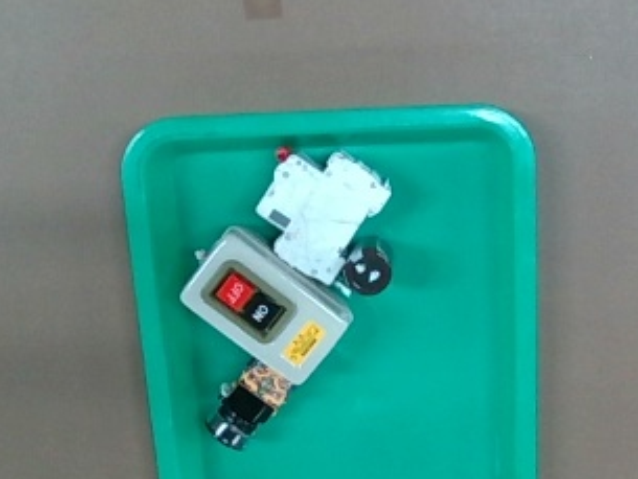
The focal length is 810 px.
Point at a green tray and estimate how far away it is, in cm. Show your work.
Position in the image: (396, 465)
Endpoints: (145, 353), (534, 338)
Apparent span = √((534 - 145)² + (353 - 338)²) = 389 px
Physical span ≈ 26.1 cm
Distance from the camera = focal length × physical span / apparent span = 810 × 26.1 / 389 = 54.3 cm
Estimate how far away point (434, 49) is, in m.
0.526
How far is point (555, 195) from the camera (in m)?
0.552
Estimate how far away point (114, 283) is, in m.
0.561
